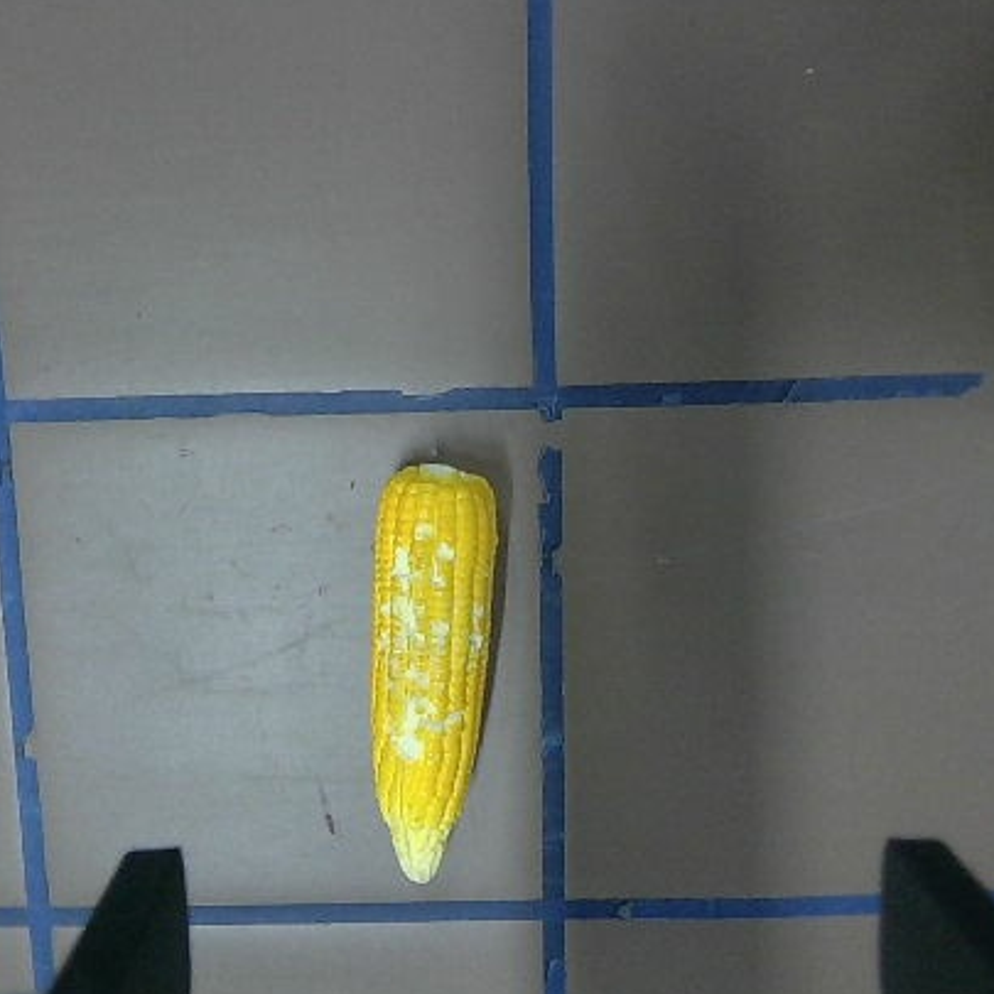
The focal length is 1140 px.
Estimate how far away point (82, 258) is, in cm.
47.3
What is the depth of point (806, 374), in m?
0.48
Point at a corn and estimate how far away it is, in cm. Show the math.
Location: (438, 509)
Opposite edges: (419, 882), (440, 465)
Apparent size = sqrt((440 - 419)^2 + (882 - 465)^2) = 418 px
Physical size ≈ 17.5 cm
Depth = focal length * physical size / apparent size = 1140 * 17.5 / 418 = 47.7 cm
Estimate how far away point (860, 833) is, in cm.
51.0
